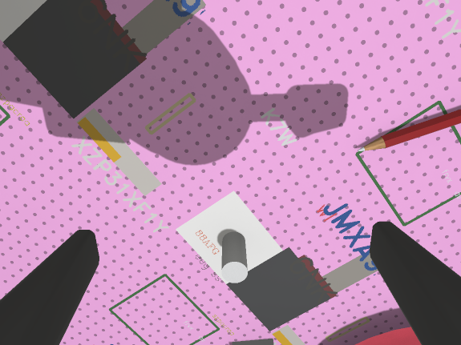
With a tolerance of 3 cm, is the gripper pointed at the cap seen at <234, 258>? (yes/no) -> no
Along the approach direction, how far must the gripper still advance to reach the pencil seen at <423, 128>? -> 9.1 cm
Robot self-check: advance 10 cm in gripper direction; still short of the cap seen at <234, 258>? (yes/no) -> no
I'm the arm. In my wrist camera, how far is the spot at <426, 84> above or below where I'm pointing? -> 3.6 cm up
